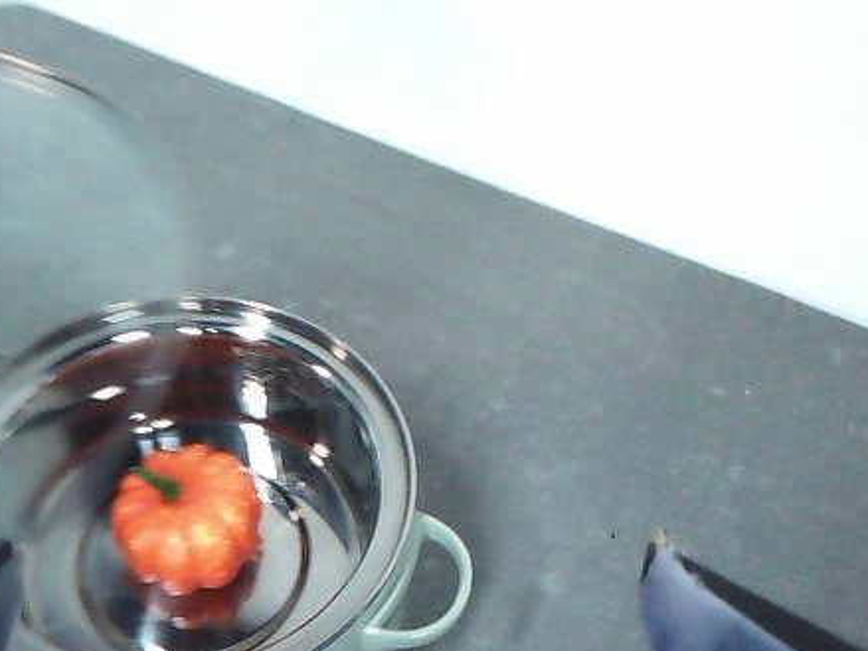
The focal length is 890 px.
- How far is it, along the gripper's heading, from the fingertips to the pumpkin at (186, 515)? In meters, please. No need to be exact.
- 0.29 meters
- I'm aiming for the pumpkin at (186, 515): left or right from here?
- left
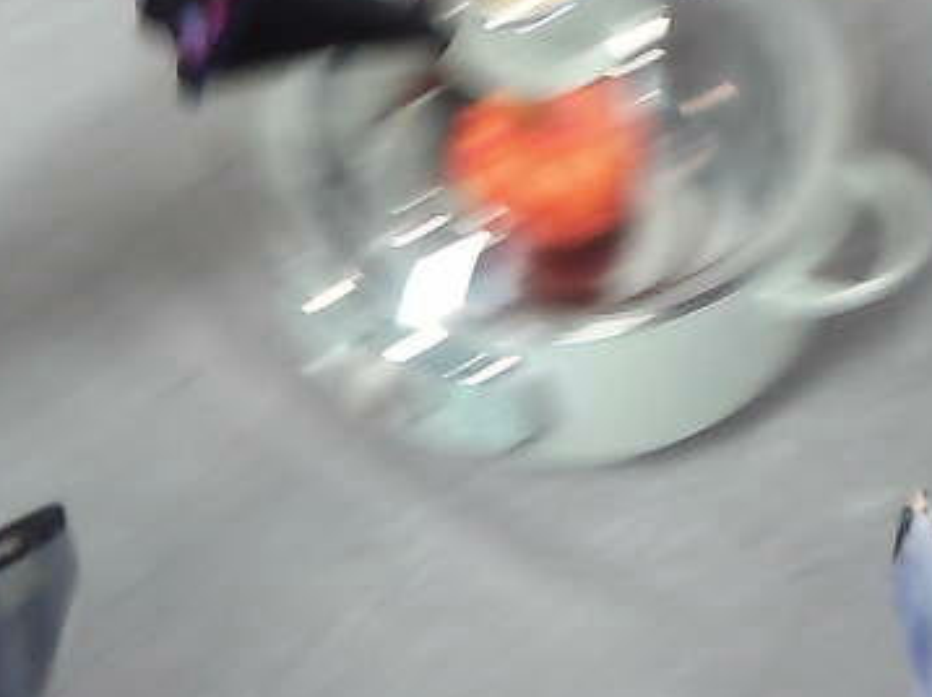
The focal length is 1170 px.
- How far is it, along the gripper's heading, from the fingertips to the pot at (678, 378)? In meters, please. No need to be exact.
- 0.30 meters
- I'm aiming for the pot at (678, 378): left or right from here?
- right
